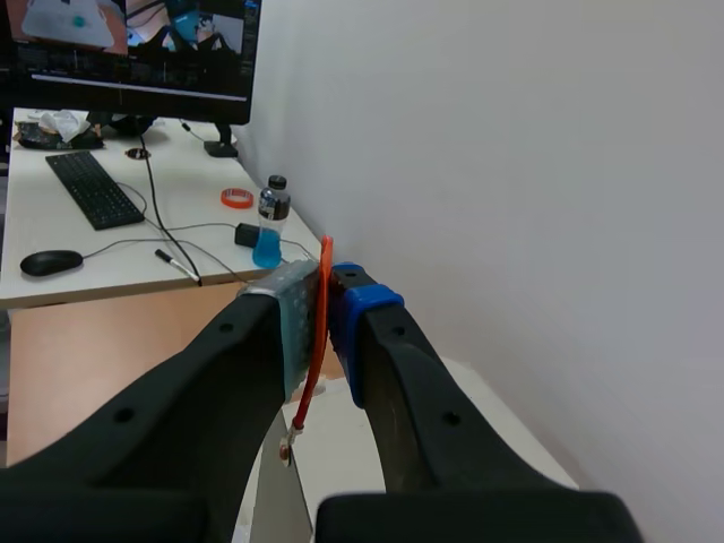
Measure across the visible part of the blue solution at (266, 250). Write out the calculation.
Physical span ~ 9.2 cm
Endpoints: (266, 229), (266, 267)
Span in pixels = 267 - 229 = 38 px
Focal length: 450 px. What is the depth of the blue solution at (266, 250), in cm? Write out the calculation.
Depth = focal length * physical span / span in pixels = 450 * 9.2 / 38 = 108.9 cm
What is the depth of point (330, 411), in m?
0.512
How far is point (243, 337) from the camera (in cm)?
8.6
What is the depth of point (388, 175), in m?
0.941
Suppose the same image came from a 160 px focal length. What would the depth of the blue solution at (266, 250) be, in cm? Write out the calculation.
Depth = focal length * physical span / span in pixels = 160 * 9.2 / 38 = 38.7 cm
